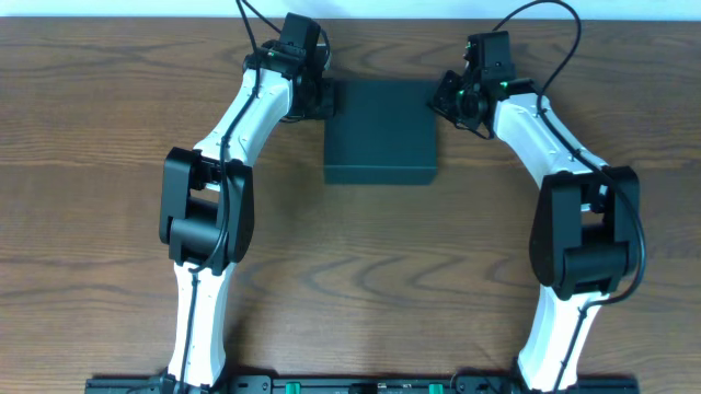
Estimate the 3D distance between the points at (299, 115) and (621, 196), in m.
0.526
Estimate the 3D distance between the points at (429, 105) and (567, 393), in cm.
48.2
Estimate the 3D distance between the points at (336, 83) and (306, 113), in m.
0.072
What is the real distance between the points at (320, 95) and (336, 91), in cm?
3.1
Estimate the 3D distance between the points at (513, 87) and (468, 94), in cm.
11.3
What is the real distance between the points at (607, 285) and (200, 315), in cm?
46.9
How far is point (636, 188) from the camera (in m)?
0.505
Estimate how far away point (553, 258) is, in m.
0.518
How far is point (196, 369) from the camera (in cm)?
65.2
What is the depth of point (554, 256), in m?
0.515
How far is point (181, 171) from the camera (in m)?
0.533
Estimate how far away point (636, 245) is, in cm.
51.8
